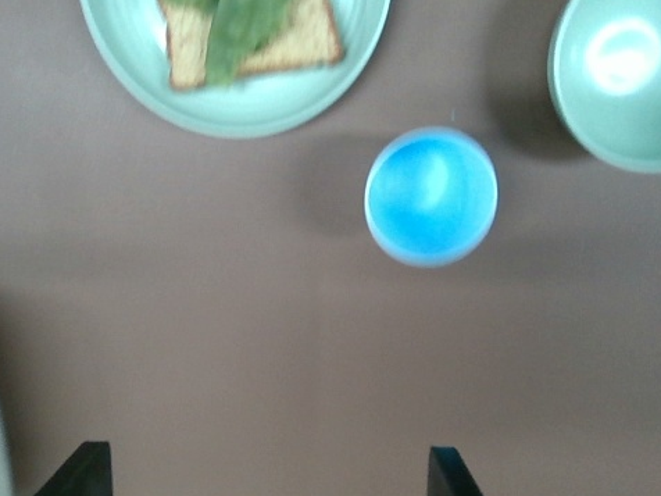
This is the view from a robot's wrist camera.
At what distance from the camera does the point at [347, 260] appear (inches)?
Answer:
I'd estimate 16.3 inches.
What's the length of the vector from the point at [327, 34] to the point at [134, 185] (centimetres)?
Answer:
It comes to 17.6 centimetres.
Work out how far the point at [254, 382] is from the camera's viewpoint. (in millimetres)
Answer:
440 millimetres.
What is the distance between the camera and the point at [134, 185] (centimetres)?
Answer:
39.6 centimetres or so.
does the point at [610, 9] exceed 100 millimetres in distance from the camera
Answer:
yes
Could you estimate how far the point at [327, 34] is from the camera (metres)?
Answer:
0.347 metres or so.
